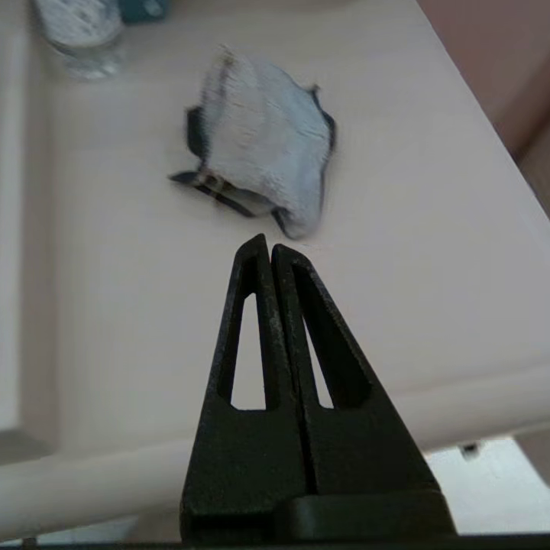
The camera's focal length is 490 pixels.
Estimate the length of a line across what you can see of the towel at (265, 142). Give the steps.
Actual size: about 10.4 cm
Opposite edges: (233, 208), (296, 82)
Size in pixels = sqrt((296 - 233)^2 + (208 - 82)^2) = 141 px
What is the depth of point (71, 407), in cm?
29.5
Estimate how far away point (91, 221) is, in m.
0.358
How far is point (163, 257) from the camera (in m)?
0.345
